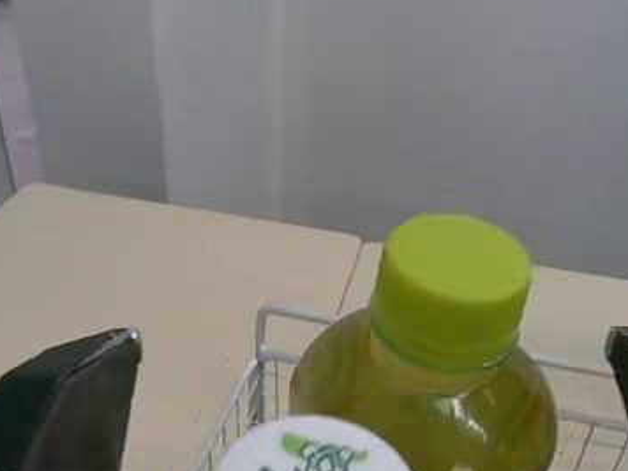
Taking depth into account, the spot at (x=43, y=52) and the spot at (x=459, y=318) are 82.1 centimetres apart.
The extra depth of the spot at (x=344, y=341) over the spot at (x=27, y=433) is 9.1 centimetres.
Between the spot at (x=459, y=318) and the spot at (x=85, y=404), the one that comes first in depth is the spot at (x=85, y=404).
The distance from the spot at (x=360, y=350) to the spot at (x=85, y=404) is 8.3 centimetres.
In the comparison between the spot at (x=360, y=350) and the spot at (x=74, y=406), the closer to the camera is the spot at (x=74, y=406).
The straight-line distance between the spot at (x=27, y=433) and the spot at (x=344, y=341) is 9.8 centimetres.
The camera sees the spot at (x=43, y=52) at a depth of 83.4 centimetres.
